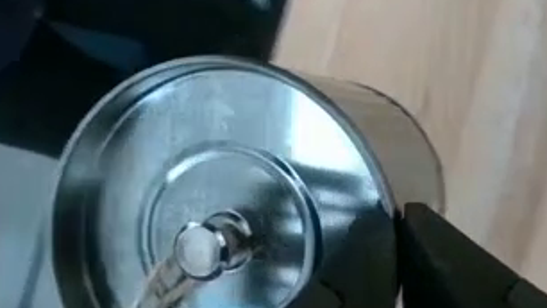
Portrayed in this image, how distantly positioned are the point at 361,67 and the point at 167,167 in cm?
21.3

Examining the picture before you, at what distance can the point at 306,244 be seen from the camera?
11.4cm

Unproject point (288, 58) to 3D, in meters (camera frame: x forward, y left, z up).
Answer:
(0.357, -0.010, 0.059)

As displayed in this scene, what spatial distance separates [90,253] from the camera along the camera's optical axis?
130 mm

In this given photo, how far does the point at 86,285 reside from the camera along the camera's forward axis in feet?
0.425

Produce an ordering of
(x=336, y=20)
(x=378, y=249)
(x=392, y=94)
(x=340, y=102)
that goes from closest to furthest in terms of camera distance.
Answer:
(x=378, y=249)
(x=340, y=102)
(x=392, y=94)
(x=336, y=20)

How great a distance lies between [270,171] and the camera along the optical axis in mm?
115

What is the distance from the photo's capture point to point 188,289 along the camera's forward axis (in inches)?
4.73

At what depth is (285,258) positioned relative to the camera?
0.381 feet

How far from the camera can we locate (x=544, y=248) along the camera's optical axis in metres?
0.237

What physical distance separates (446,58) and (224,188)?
0.198m

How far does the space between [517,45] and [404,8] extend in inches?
2.74

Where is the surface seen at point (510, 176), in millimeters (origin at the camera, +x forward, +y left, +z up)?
(251, -108, -10)

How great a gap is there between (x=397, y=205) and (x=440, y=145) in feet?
0.607

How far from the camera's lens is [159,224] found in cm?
12.4

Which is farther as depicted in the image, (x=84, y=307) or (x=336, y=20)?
(x=336, y=20)

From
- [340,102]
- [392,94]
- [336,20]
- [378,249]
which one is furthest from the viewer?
[336,20]

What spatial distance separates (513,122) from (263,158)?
0.179 meters

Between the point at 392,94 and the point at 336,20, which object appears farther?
the point at 336,20

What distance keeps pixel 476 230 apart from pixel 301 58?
0.497ft

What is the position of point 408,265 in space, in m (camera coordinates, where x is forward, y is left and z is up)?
(0.086, -0.021, -0.017)

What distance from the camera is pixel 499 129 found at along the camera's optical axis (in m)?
0.258

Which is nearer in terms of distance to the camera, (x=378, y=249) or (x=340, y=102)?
(x=378, y=249)
